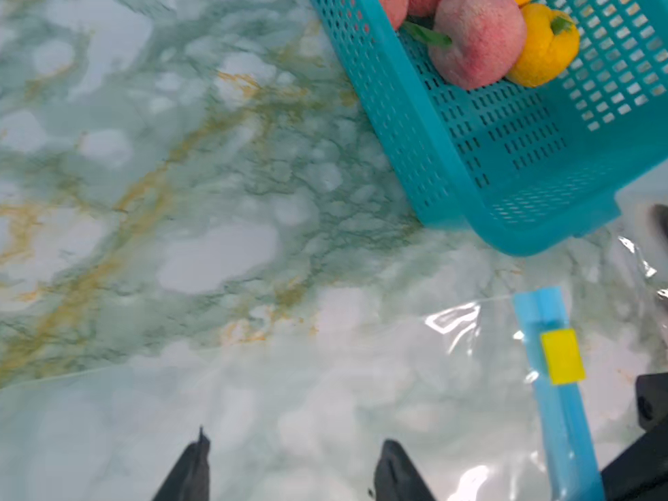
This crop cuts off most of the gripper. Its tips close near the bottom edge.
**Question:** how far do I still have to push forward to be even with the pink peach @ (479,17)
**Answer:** 0.309 m

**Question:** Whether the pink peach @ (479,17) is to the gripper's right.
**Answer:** yes

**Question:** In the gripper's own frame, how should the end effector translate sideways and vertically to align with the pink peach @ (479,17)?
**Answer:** right 0.147 m, then up 0.051 m

